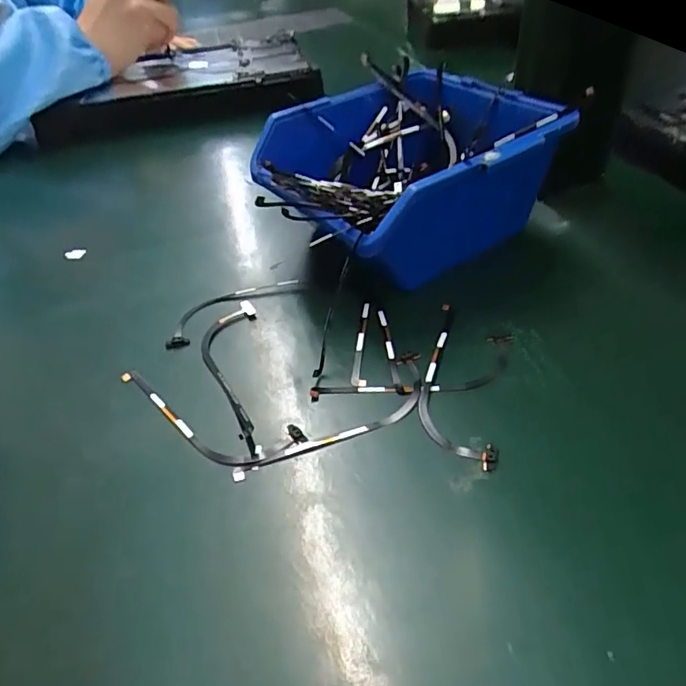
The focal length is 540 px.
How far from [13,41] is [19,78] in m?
0.052

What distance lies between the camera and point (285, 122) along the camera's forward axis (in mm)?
282

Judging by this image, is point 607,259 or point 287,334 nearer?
point 287,334

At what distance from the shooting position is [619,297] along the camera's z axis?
286mm

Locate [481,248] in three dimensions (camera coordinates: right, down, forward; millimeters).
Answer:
(69, -47, 268)

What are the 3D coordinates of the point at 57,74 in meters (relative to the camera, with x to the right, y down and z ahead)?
(-0.240, -0.226, 0.454)

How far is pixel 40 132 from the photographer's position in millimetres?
452

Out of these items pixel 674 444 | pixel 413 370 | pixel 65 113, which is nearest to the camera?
pixel 413 370

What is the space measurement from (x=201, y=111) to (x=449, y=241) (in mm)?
319

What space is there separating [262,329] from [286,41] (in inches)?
16.74

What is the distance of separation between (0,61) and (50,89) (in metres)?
0.040

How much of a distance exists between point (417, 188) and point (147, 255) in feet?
0.583

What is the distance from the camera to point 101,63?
0.471 m

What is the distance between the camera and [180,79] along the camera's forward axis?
53.2 centimetres

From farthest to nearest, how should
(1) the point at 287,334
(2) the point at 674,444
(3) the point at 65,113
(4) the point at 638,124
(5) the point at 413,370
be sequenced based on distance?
(3) the point at 65,113
(4) the point at 638,124
(2) the point at 674,444
(1) the point at 287,334
(5) the point at 413,370

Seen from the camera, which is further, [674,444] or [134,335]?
[674,444]

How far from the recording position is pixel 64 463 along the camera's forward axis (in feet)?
0.667

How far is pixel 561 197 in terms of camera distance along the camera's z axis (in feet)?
0.982

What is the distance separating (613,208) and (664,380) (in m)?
0.098

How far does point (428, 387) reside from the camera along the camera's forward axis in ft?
0.696

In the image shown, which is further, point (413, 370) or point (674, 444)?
point (674, 444)

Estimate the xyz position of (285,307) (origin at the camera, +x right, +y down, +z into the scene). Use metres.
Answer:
(-0.028, -0.018, 0.266)

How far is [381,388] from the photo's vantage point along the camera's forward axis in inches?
8.43
